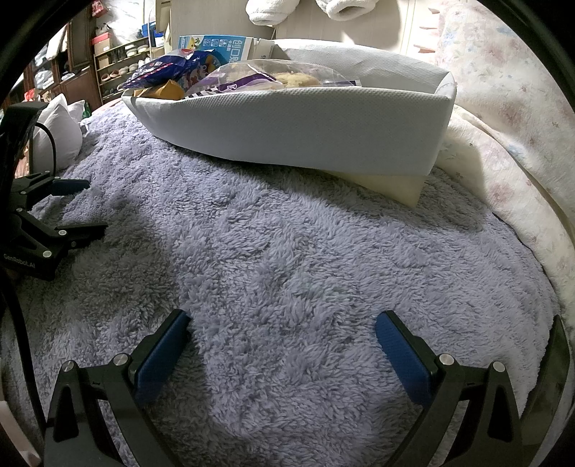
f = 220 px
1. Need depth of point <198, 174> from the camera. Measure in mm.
It's about 181 mm away.
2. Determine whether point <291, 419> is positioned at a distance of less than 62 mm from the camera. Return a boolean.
False
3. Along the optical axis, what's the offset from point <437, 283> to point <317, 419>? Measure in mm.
Estimated -39 mm.
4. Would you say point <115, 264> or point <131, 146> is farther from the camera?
Point <131, 146>.
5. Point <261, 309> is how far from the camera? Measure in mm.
118 mm or so.
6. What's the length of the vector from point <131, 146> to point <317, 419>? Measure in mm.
The distance is about 345 mm.
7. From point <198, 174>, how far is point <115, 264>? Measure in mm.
About 105 mm, straight-line.
